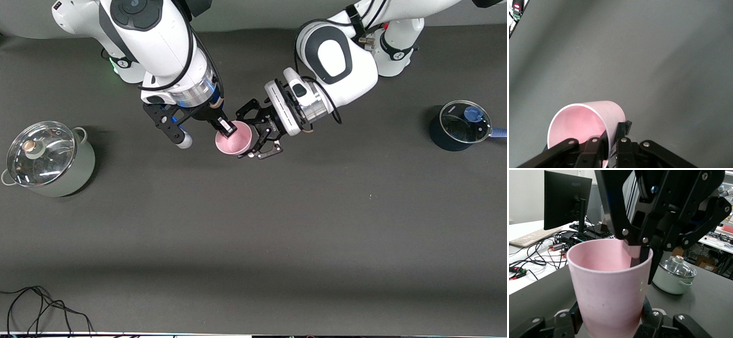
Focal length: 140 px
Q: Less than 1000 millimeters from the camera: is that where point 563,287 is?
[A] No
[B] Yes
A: B
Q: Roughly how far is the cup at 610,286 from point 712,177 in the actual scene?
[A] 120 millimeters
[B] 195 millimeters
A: A
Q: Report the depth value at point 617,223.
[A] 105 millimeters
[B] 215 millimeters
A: A
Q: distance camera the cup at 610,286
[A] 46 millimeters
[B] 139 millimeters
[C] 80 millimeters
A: C
